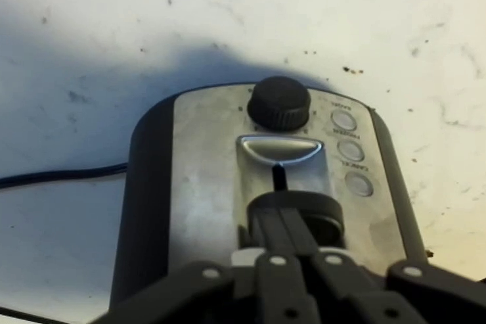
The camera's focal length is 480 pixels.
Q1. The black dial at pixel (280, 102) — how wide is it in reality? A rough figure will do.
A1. 3 cm

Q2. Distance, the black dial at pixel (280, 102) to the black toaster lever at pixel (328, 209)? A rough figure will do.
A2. 6 cm

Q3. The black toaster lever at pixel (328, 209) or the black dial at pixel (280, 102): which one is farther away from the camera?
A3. the black dial

